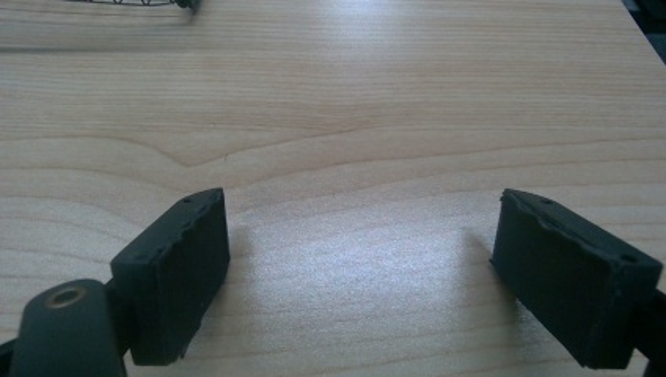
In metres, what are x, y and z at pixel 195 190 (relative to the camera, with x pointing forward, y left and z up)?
(0.111, 0.044, 0.000)

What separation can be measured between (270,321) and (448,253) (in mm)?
55

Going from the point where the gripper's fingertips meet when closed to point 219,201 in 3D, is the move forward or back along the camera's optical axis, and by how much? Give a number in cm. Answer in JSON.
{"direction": "back", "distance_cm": 2.8}

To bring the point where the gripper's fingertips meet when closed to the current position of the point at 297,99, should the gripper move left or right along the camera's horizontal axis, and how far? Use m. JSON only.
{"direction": "left", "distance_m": 0.022}

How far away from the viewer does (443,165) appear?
0.117 metres

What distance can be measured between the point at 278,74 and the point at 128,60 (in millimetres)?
64

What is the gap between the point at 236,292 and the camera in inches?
3.78

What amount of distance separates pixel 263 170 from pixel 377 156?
40 millimetres

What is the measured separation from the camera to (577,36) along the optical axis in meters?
0.150

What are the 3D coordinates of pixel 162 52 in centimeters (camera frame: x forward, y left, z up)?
(14.3, 7.2, 5.8)

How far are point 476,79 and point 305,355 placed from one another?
0.393 ft

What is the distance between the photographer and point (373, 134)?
123 mm

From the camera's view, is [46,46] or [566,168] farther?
[46,46]

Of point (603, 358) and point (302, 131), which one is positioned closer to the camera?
point (603, 358)

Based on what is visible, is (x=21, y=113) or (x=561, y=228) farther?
(x=21, y=113)

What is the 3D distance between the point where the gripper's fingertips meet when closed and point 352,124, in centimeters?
3.4

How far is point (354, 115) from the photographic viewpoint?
5.01 inches

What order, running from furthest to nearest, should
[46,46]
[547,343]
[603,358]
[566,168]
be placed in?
1. [46,46]
2. [566,168]
3. [547,343]
4. [603,358]

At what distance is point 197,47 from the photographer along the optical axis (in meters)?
0.145

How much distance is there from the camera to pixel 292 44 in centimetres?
14.6

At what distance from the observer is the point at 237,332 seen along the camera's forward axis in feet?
0.299

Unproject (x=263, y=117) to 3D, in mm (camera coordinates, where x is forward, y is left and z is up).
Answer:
(127, 25, 27)

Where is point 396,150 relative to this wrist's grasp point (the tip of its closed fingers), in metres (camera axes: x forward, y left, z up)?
(0.008, -0.014, 0.022)

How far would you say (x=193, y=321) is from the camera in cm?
7.1

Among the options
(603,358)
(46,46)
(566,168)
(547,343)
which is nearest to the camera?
(603,358)

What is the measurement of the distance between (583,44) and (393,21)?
0.083 meters
